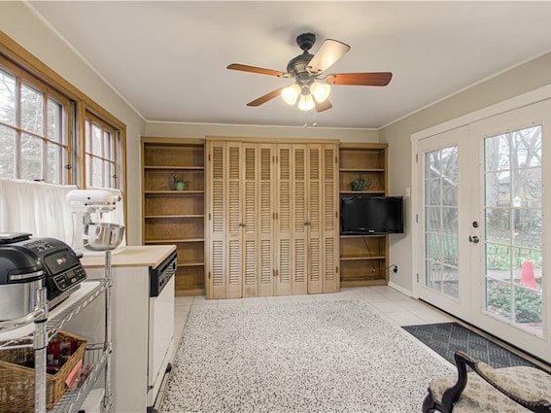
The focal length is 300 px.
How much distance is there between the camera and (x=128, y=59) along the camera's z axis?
2.46m

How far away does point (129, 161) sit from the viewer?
3.65 m

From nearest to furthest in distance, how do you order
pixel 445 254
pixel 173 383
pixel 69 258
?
pixel 69 258
pixel 173 383
pixel 445 254

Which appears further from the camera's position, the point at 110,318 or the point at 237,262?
the point at 237,262

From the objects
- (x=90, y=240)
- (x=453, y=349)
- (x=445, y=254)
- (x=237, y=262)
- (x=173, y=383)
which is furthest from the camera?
(x=237, y=262)

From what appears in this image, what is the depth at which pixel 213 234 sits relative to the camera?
411 cm

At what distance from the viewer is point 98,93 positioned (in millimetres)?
2740

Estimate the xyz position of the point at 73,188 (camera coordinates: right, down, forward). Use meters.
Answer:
(-1.45, -0.13, 2.17)

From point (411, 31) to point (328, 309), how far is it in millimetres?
2952

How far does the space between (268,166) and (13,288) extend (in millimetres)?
3456

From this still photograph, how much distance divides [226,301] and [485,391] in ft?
10.2

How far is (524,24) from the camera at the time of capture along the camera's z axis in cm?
195

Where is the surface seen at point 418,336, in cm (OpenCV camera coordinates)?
(140, 128, 289)

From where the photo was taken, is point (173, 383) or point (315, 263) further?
point (315, 263)

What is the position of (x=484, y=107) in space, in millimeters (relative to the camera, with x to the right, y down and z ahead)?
(2030, -962, 2853)

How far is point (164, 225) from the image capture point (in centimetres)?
443

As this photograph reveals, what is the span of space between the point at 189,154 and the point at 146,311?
3.11 meters

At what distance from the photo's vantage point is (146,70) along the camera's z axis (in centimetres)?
267

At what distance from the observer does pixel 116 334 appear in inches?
70.5

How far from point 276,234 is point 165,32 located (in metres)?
2.80

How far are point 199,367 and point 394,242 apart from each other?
3317mm

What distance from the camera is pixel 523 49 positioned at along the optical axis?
227 centimetres

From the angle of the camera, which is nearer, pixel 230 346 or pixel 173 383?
pixel 173 383
